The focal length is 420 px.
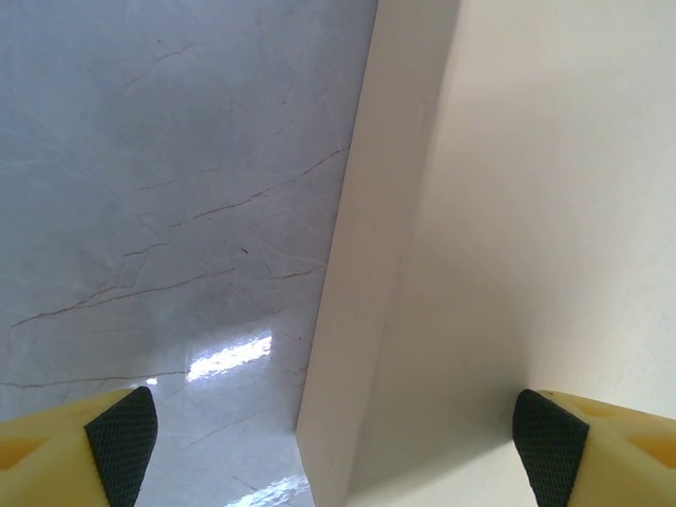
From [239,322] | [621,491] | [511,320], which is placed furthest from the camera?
[239,322]

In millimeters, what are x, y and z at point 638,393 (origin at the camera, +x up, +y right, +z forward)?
(-34, 76, 101)

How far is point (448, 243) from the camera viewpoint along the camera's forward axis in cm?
7.2

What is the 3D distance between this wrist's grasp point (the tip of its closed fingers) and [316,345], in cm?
2.2

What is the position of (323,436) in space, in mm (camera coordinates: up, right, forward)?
(-42, -2, 96)

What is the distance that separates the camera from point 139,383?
0.104 metres

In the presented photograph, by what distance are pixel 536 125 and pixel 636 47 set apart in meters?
0.024

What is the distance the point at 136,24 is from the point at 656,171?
108 millimetres

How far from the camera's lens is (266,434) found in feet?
0.392

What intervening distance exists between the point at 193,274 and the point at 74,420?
39mm

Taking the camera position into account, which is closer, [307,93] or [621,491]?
[621,491]

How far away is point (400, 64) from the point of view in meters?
0.079

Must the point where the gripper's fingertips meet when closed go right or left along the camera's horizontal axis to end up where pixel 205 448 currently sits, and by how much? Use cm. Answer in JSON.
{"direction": "left", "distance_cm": 3.6}

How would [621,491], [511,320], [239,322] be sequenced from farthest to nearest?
[239,322]
[511,320]
[621,491]

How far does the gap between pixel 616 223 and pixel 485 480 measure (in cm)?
6.2

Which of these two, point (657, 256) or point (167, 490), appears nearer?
point (657, 256)

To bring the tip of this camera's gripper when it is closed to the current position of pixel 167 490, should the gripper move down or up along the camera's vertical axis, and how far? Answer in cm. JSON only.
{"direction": "down", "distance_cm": 3.1}

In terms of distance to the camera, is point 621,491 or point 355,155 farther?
point 355,155

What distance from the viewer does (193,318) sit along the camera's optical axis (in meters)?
0.104

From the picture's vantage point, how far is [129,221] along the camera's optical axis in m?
0.093

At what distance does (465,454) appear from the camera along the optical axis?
8.8 centimetres

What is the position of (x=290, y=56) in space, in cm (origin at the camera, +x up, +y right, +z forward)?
(4.5, -0.9, 9.4)

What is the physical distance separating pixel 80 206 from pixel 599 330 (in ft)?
0.381

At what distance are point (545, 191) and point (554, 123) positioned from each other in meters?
0.012

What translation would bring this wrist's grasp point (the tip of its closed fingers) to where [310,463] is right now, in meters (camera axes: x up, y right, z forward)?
(-0.017, -0.006, 0.010)

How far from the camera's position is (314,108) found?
0.099 meters

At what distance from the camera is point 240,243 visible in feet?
0.335
